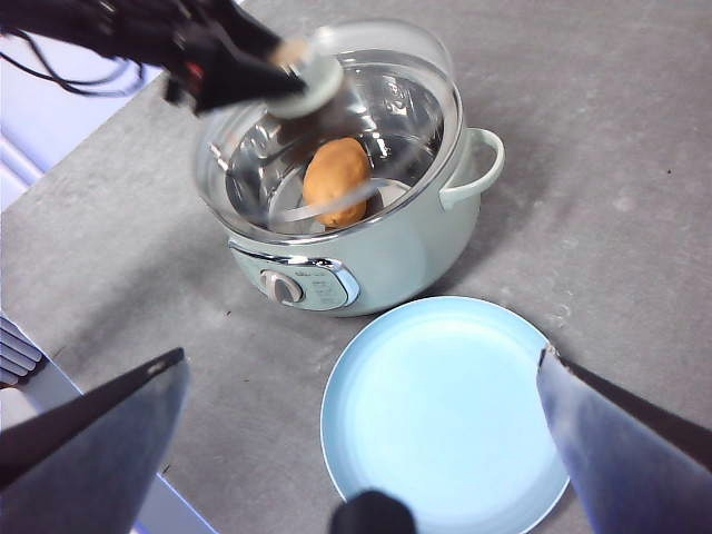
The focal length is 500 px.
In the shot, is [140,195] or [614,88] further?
[140,195]

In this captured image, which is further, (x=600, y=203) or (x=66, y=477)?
(x=600, y=203)

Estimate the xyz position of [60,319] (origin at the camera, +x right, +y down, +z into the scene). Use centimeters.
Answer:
(-35.7, 6.4, 59.2)

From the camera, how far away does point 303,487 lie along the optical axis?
0.409 meters

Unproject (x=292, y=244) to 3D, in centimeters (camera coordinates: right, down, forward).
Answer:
(-5.6, -1.6, 38.2)

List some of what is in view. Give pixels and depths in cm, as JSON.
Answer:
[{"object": "plate", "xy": [445, 412], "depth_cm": 40.6}, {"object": "golden-brown potato", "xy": [336, 178], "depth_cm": 45.8}, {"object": "steamer", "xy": [367, 239], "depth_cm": 38.0}]

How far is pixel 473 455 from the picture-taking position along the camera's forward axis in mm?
381

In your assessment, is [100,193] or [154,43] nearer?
[154,43]

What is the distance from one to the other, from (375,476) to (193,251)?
346mm

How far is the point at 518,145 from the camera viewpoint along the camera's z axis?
555 mm

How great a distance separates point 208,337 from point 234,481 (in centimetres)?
15.1

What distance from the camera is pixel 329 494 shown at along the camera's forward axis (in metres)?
0.400

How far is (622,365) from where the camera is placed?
1.299ft

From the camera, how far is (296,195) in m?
0.537

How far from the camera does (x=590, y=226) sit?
474 millimetres

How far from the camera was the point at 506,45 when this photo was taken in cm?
66.0

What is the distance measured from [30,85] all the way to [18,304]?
2.631ft

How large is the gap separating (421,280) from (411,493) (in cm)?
17.0
